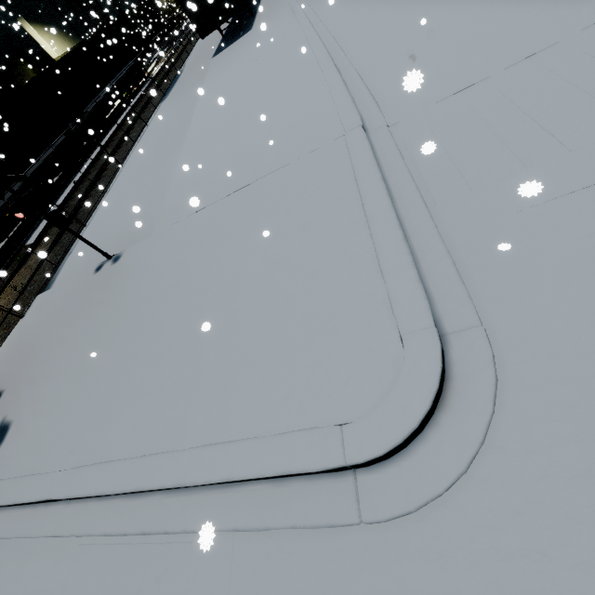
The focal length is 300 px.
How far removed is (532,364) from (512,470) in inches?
34.5

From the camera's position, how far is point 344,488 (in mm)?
2641

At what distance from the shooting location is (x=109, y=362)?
202 inches

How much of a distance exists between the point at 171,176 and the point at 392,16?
817 cm

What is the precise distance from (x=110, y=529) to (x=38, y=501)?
62.0 inches

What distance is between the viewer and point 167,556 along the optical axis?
3.13m

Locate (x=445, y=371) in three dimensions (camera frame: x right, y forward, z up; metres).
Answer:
(1.38, 2.77, -0.69)

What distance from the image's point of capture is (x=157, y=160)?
11.9m

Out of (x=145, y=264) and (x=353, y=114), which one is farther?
(x=145, y=264)

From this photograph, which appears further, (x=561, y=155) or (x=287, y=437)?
(x=561, y=155)

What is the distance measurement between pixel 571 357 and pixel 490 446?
100cm

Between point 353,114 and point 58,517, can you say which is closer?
point 58,517

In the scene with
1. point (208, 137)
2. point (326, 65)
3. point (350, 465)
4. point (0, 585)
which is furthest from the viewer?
point (208, 137)

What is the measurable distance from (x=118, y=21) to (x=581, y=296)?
5686 centimetres

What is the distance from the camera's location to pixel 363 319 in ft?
10.6

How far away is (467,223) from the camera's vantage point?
359cm

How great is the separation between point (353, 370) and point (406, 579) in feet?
5.20

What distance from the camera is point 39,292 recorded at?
29.8ft

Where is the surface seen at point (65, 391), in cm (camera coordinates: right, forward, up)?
(-414, 531, -169)

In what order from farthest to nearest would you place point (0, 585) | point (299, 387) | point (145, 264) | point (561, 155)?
point (145, 264), point (0, 585), point (561, 155), point (299, 387)

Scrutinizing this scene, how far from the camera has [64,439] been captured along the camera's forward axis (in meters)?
4.58

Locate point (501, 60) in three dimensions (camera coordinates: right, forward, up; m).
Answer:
(3.39, 4.94, 3.93)

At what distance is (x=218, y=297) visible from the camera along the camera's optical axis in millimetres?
4648
